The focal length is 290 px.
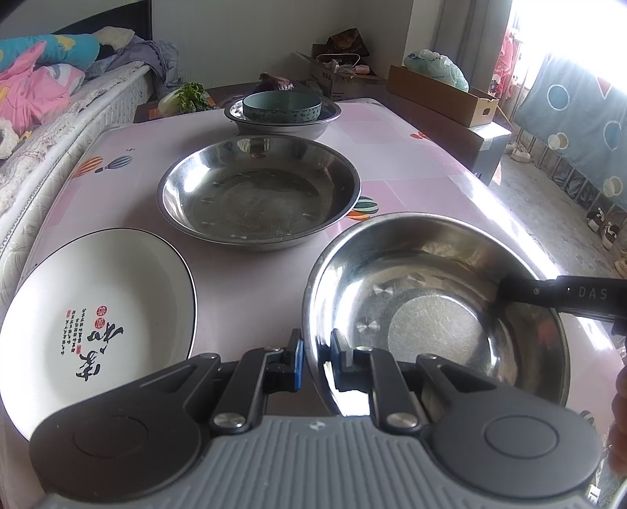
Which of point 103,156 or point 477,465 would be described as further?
point 103,156

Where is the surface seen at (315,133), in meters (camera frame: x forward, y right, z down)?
(0.375, 0.001, -0.187)

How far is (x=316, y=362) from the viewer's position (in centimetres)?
12.6

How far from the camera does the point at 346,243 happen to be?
7.18 inches

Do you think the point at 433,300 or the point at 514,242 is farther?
the point at 514,242

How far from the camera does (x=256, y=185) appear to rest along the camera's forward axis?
30.8 cm

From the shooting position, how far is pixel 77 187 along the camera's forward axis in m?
0.305

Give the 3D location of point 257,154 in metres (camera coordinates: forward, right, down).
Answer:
(0.323, -0.068, -0.134)

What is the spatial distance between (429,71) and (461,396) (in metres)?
1.221

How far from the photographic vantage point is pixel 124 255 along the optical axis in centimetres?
20.2

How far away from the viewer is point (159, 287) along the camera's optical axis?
18.9 centimetres

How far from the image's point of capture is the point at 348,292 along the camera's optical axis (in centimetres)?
18.7

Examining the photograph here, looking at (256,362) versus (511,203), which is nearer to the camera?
(256,362)

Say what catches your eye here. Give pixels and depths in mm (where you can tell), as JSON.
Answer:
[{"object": "steel bowl", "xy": [431, 313], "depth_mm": 189}, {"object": "cardboard box", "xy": [443, 94], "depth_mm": 832}, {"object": "teal bowl", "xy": [282, 106]}, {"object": "wider steel basin", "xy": [259, 192], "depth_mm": 301}, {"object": "pink table", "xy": [412, 165], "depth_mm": 383}, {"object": "white plate", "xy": [94, 313], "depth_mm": 179}]

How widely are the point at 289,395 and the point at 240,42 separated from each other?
1975 mm

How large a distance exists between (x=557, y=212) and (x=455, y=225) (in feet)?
6.228

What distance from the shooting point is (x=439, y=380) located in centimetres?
7.6

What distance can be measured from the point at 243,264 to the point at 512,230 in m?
0.317
